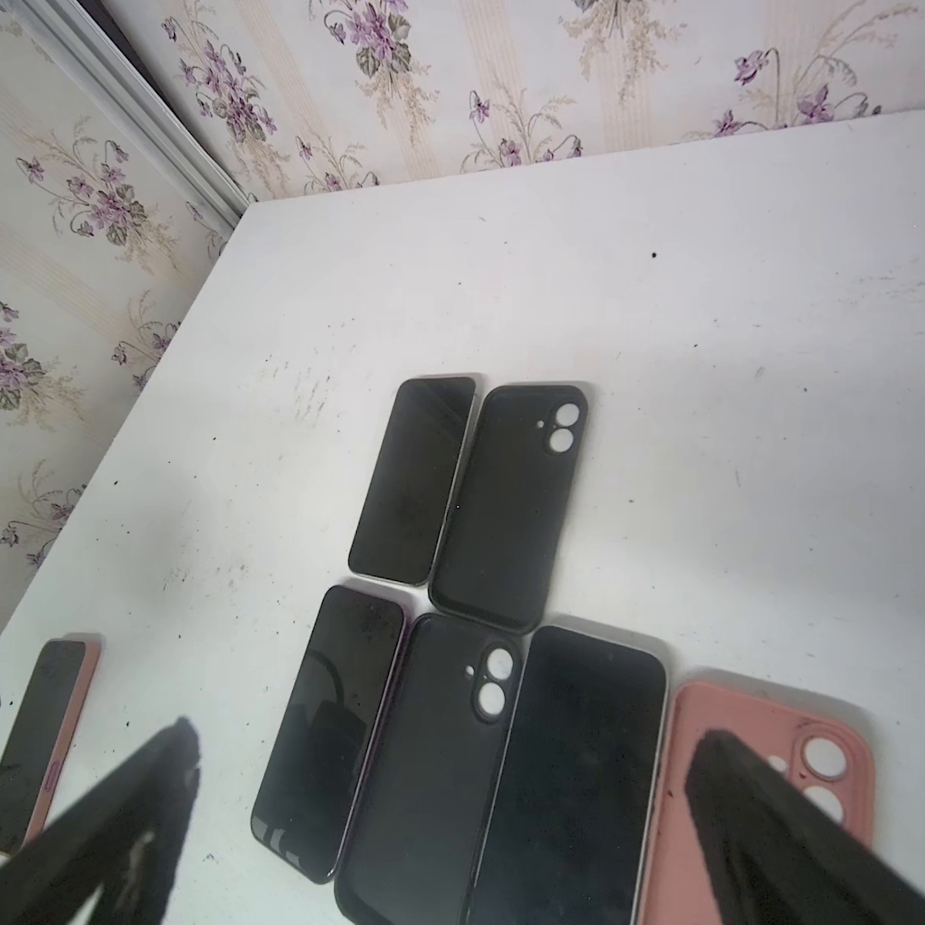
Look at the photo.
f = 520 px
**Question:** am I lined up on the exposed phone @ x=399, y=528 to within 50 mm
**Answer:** no

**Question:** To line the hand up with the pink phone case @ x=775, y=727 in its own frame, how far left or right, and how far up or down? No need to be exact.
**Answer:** 150 mm to the right; 115 mm down

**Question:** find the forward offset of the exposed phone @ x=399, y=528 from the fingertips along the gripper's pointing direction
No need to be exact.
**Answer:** 241 mm

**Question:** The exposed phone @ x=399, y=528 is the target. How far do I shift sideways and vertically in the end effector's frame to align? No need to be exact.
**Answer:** 23 mm to the left; 116 mm down

